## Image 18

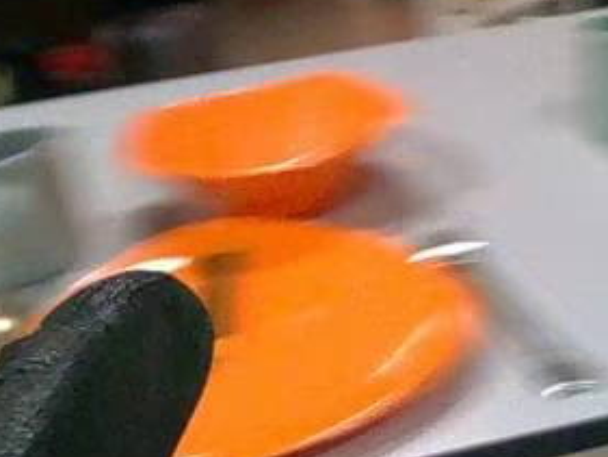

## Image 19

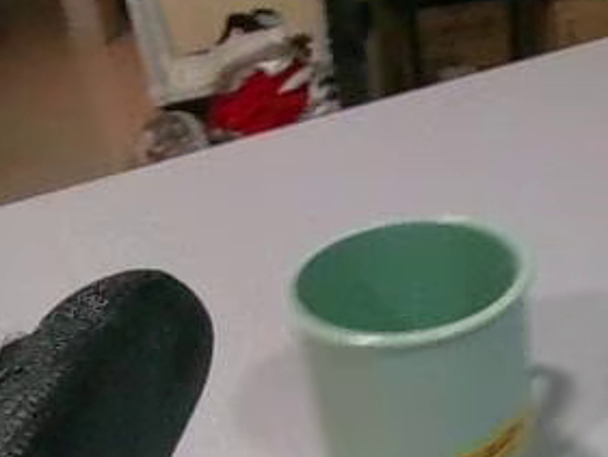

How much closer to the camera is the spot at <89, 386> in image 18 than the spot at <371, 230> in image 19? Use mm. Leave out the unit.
261

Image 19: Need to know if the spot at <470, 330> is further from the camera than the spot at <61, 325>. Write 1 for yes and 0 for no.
1

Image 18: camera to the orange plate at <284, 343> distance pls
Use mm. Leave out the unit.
426

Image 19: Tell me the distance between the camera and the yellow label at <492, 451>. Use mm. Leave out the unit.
286

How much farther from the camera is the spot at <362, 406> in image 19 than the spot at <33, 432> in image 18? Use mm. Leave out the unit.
218

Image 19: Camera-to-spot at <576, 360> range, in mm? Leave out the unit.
360

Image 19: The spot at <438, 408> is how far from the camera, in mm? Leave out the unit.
278

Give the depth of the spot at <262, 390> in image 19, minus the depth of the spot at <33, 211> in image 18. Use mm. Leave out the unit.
-133

